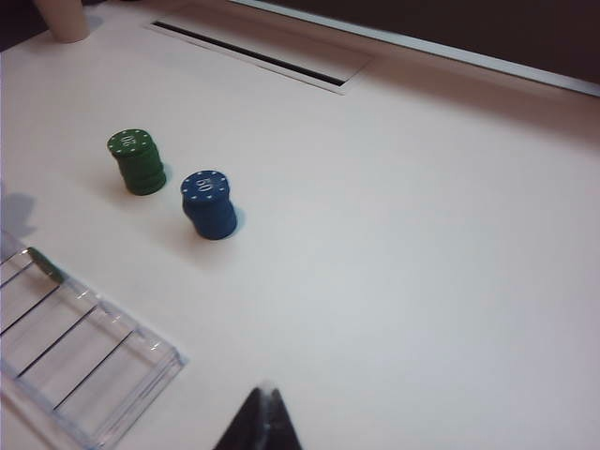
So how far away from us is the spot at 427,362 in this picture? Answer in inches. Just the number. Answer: 11.7
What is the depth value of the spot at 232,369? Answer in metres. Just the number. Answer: 0.300
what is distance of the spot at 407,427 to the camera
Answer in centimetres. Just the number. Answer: 26.9
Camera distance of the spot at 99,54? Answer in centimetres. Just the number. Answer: 63.9
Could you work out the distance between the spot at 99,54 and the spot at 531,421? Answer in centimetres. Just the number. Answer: 69.2
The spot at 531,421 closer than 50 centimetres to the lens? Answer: yes
